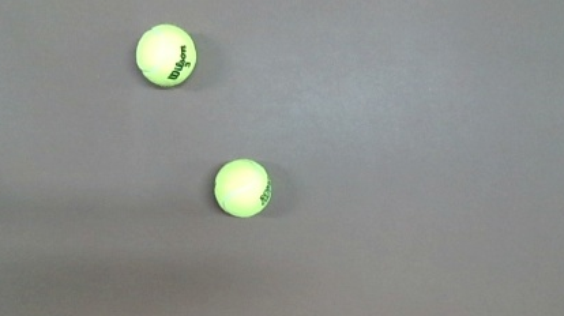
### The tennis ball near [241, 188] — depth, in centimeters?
59.7 cm

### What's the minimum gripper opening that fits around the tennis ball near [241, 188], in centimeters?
6.4 cm

